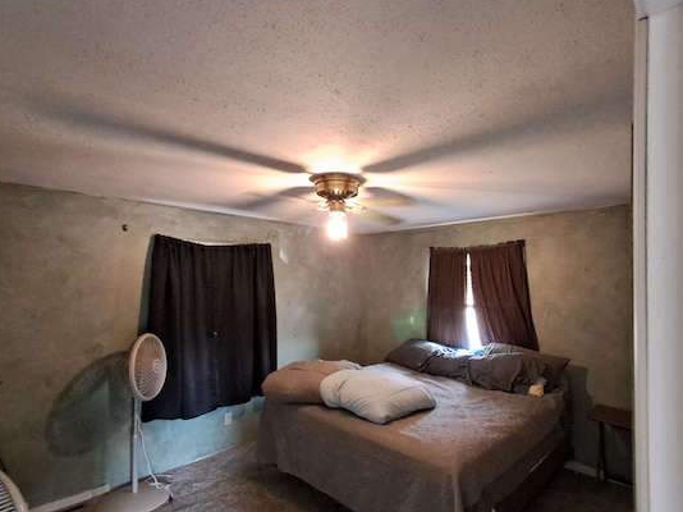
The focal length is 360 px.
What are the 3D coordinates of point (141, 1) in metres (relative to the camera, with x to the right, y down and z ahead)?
(-0.45, -0.58, 0.85)

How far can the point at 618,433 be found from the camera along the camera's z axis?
281 cm

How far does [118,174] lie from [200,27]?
1.63 metres

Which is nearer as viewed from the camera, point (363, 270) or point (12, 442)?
point (12, 442)

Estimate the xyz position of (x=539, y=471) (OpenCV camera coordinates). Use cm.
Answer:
(142, 155, 252)

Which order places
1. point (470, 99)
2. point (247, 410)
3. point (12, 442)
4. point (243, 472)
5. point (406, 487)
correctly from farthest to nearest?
point (247, 410), point (243, 472), point (12, 442), point (406, 487), point (470, 99)

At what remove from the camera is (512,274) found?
3417mm

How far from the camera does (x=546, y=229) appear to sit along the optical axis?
326 centimetres

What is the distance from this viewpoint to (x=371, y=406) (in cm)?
236

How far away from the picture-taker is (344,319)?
4.56 m

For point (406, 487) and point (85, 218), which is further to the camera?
point (85, 218)

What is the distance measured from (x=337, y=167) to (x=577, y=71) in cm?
114

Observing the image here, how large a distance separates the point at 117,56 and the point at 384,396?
2.24m

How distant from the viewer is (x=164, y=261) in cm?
307

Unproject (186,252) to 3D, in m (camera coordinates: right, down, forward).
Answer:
(-1.34, -0.03, 3.20)

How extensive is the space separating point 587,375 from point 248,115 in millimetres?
3338

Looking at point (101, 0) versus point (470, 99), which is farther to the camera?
point (470, 99)

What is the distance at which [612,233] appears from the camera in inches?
114

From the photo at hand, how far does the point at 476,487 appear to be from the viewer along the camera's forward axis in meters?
1.87

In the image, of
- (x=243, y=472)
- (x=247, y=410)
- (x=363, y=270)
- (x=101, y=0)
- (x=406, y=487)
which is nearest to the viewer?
(x=101, y=0)

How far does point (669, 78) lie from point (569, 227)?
128 inches

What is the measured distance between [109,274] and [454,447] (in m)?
2.77

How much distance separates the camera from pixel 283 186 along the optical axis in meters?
2.38
